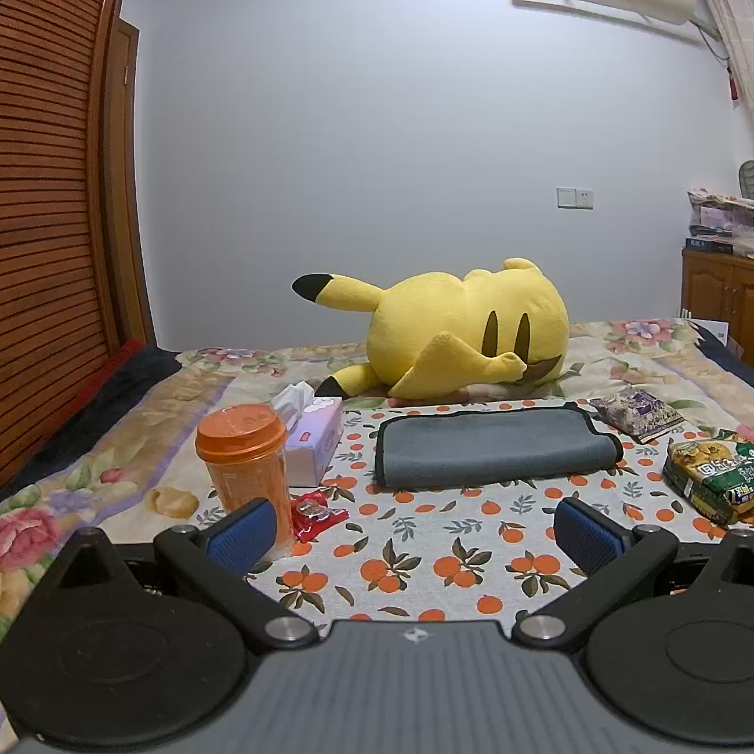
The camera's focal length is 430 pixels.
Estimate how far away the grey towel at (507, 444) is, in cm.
55.5
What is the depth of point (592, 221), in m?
1.716
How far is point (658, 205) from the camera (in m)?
1.672
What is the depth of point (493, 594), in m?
0.334
